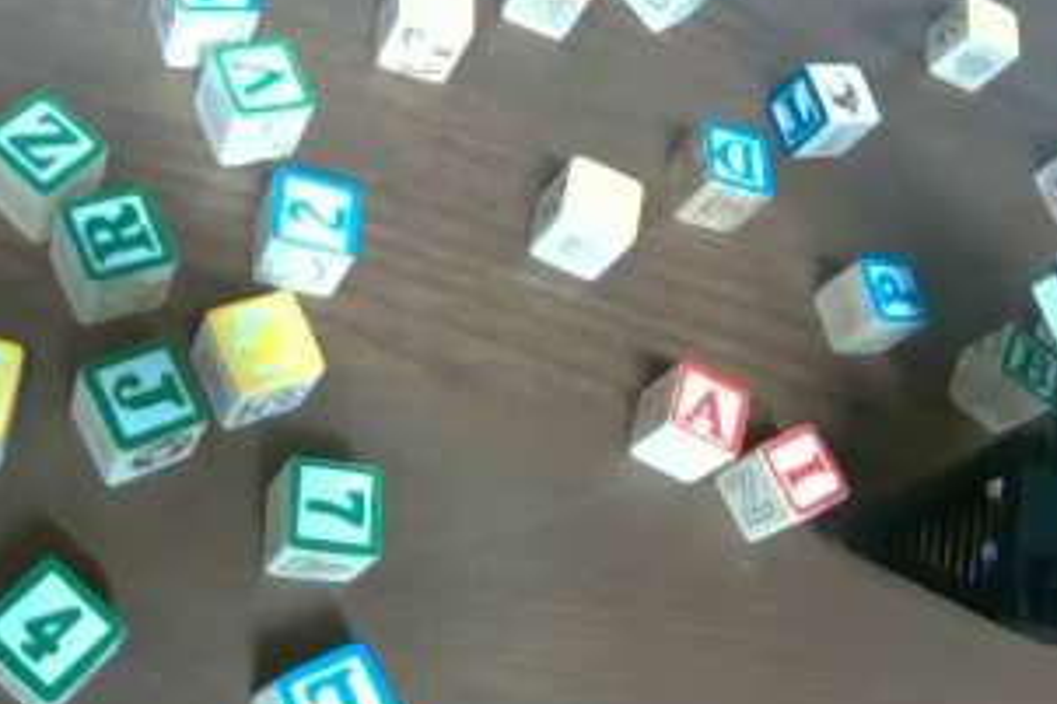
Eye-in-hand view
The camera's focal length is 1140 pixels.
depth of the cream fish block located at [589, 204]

423 millimetres

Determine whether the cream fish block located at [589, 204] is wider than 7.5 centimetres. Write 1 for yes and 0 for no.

0

